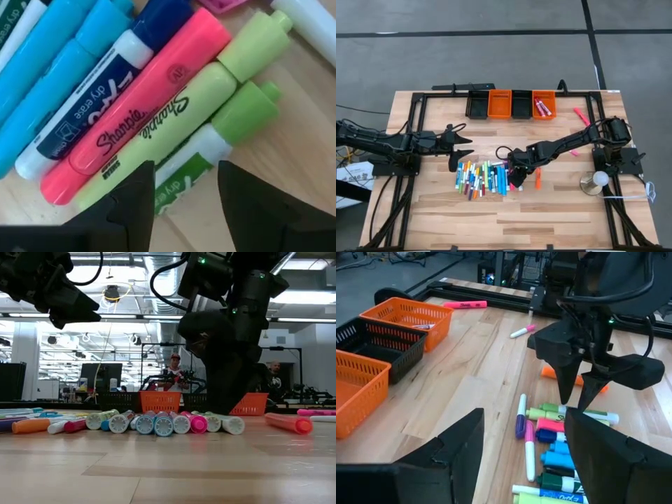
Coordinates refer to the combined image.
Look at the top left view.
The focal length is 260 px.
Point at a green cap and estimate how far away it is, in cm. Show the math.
Pixel: (247, 113)
Opposite edges: (223, 137), (274, 85)
Apparent size = √((274 - 223)² + (137 - 85)²) = 73 px
Physical size ≈ 2.9 cm
Distance = focal length × physical size / apparent size = 260 × 2.9 / 73 = 10.3 cm
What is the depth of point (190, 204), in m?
0.130
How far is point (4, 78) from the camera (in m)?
0.128
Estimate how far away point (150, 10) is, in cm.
10.6
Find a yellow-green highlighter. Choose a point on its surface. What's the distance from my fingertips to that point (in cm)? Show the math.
Where the fingertips would meet: at (186, 168), depth ≈ 10.9 cm
Yellow-green highlighter: at (169, 131), depth ≈ 11.0 cm
Forward = object depth - fingertip depth = 11.0 - 10.9 = 0.1 cm
Right of the fingertips ≈ -0.7 cm
Down from the fingertips ≈ -1.5 cm
Total distance = √(forward² + right² + down²) = √(0.1² + (-0.7)² + (-1.5)²) = 1.7 cm
